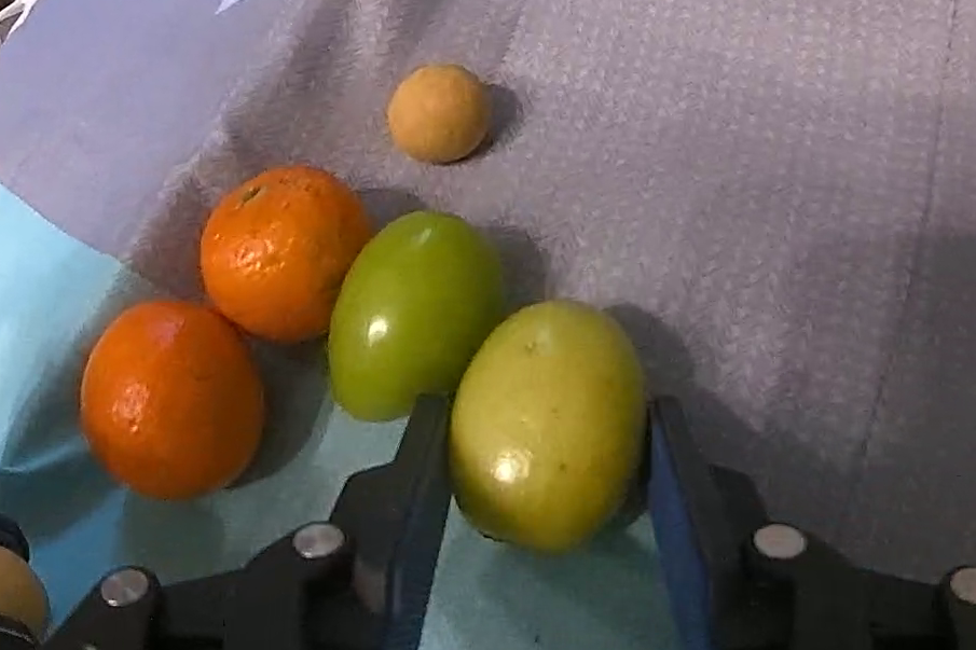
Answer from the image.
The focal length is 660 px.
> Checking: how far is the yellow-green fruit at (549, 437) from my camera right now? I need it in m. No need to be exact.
That's 0.10 m.
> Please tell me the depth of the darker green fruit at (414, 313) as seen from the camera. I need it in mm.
I'd say 120 mm.
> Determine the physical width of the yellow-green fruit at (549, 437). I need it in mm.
Around 33 mm across.
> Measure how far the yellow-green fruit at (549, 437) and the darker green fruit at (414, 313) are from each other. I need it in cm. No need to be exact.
About 4 cm apart.
